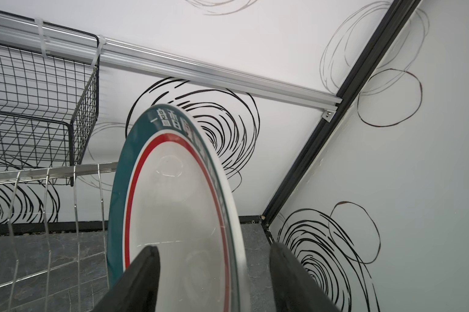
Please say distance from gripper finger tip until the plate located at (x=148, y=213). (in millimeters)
100 mm
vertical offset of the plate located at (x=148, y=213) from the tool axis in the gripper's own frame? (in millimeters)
down 47 mm
